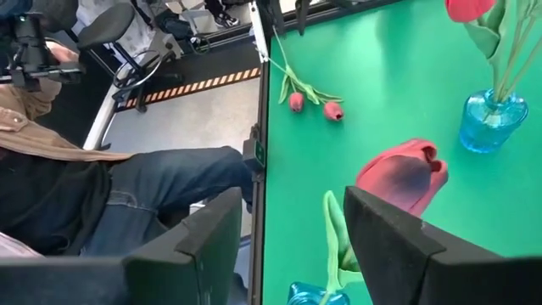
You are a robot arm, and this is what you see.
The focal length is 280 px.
1. Can you tell how far pixel (293,256) is from the camera, in cm? Reply in plain English.
The distance from the camera to pixel (293,256) is 42.5 centimetres.
2. What distance is pixel (155,117) from the camera at, in cm? Reply in plain English.
From the viewpoint of this photo, pixel (155,117) is 218.1 centimetres away.
3. If you measured from the camera, would pixel (187,228) or pixel (455,37) be closer? Reply in plain English.
Comparing pixel (187,228) with pixel (455,37), the nearer to the camera is pixel (187,228).
4. Which object, pixel (199,72) or pixel (356,28), has more distance to the camera? Reply in plain English.
Comparing pixel (356,28) and pixel (199,72), the more distant object is pixel (199,72).
